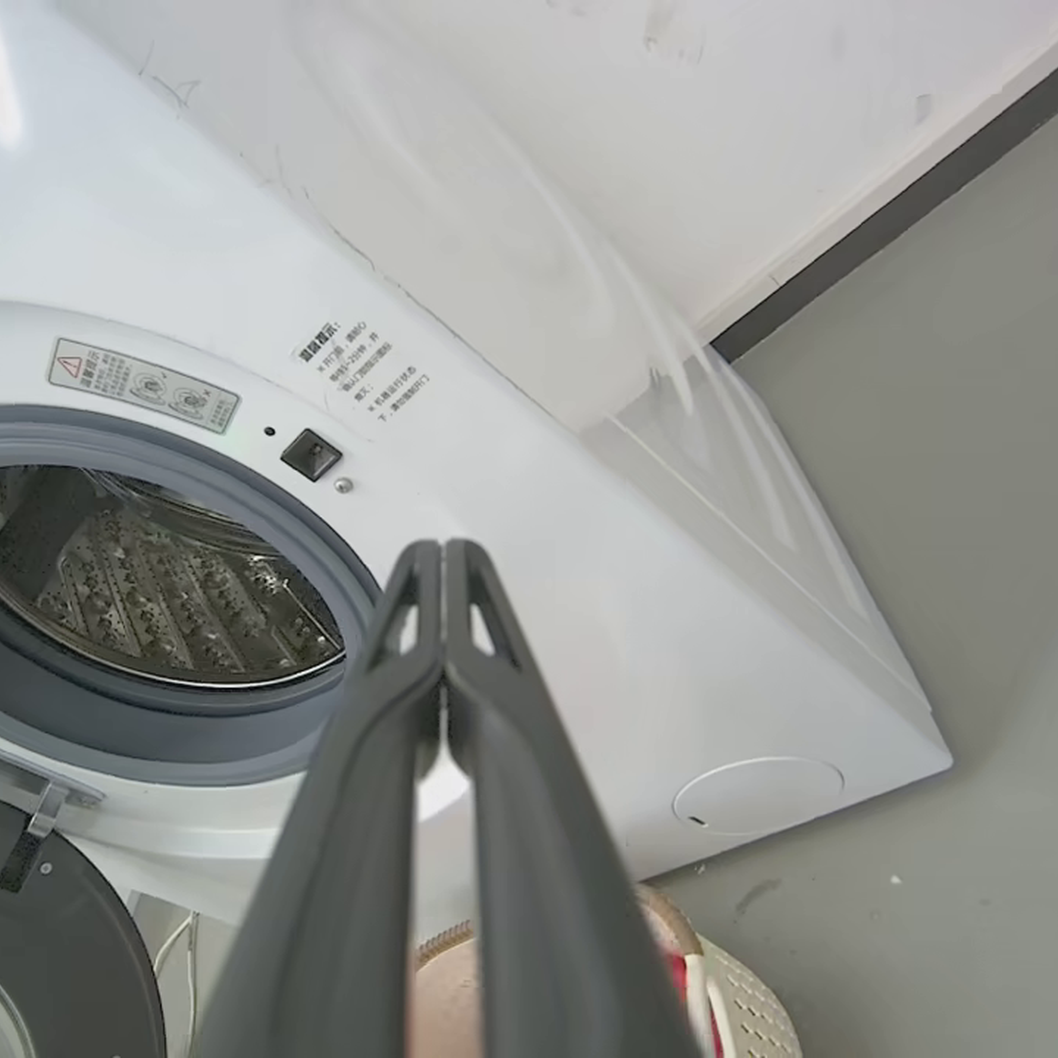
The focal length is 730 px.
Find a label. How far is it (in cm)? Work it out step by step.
Location: (88, 369)
Edge pixels: (52, 358), (234, 412)
Size in pixels = √((234 − 52)² + (412 − 358)²) = 190 px
Real size ≈ 8.1 cm
Distance from the camera = focal length × real size / size in pixels = 730 × 8.1 / 190 = 31.1 cm
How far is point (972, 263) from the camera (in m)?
0.710
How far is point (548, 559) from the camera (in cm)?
35.3
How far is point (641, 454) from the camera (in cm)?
36.7
